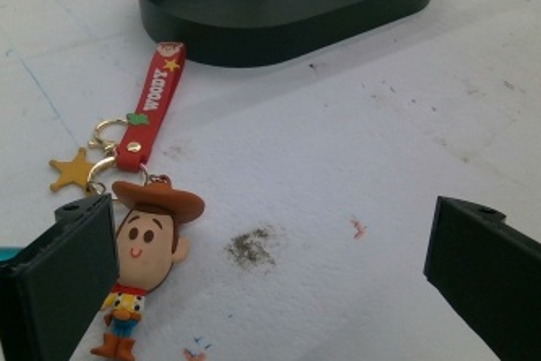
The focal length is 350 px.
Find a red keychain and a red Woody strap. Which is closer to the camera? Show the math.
Red keychain: pixel (164, 208), depth ≈ 15.2 cm
Red Woody strap: pixel (144, 120), depth ≈ 20.7 cm
Depths: 15.2 < 20.7
Closer to the camera: red keychain
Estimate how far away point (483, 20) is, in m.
0.321
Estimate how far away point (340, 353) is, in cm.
14.3
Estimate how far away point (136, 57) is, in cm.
25.7
